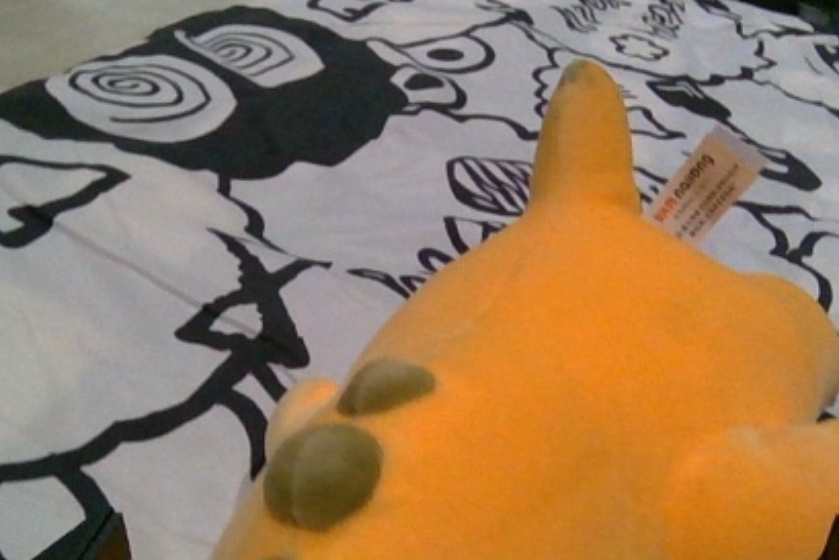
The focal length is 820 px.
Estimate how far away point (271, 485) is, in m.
0.147
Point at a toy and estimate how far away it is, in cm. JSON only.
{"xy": [565, 450], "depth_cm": 16.3}
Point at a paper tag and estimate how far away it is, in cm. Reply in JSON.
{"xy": [708, 181], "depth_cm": 26.0}
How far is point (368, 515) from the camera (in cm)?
14.0
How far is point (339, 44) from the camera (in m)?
0.701
